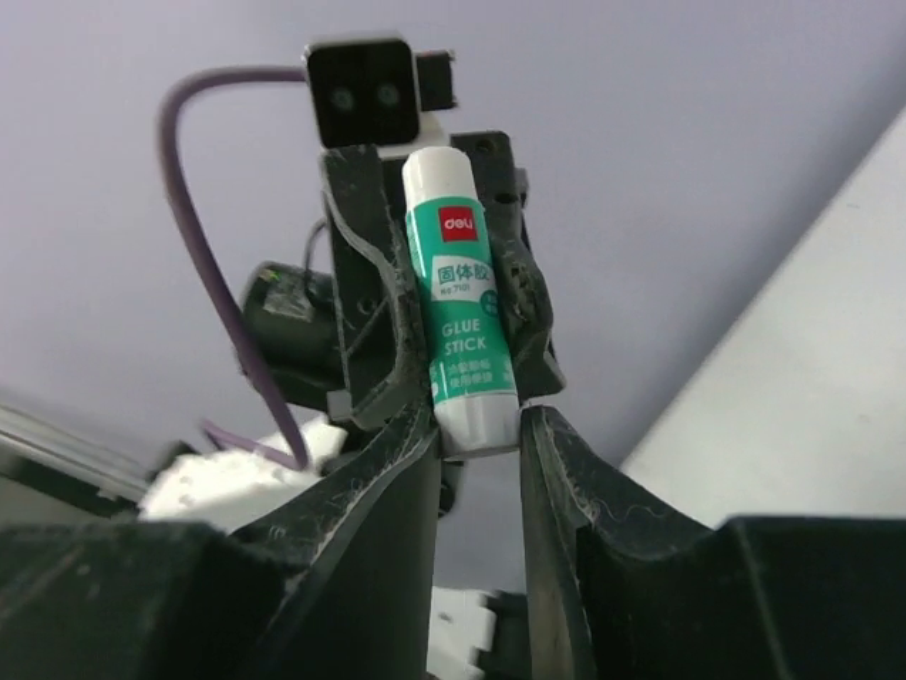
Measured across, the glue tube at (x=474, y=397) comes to 0.016 meters.
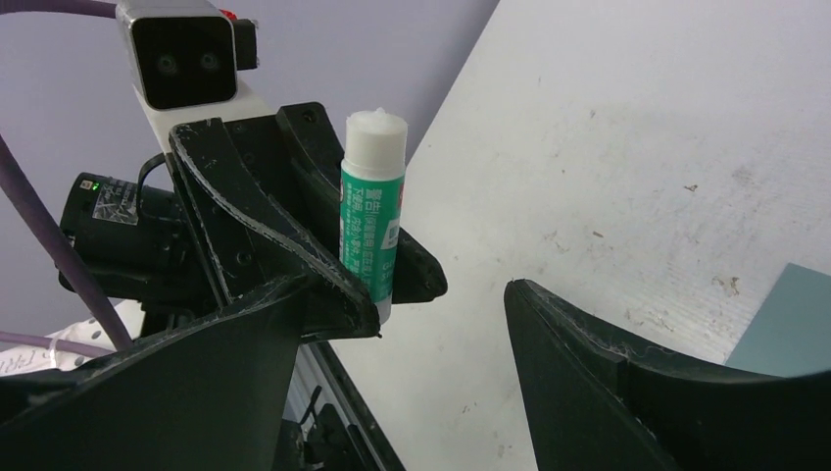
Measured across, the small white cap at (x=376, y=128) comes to 0.017 meters.
